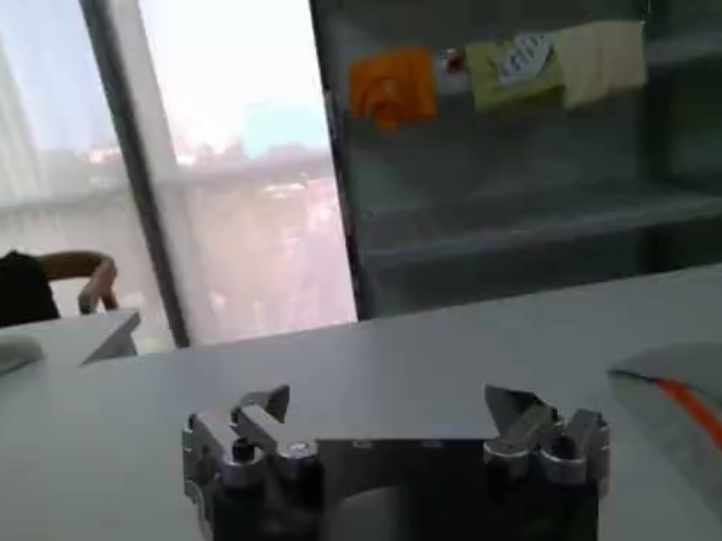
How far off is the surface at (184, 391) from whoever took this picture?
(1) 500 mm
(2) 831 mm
(1)
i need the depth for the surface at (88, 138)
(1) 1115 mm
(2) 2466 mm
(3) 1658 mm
(3)
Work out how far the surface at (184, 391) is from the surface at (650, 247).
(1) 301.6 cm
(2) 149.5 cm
(2)
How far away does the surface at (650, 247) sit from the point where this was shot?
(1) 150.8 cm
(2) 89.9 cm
(1)
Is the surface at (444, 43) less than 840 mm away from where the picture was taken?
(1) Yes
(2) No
(2)
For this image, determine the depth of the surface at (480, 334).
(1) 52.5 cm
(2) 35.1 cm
(1)
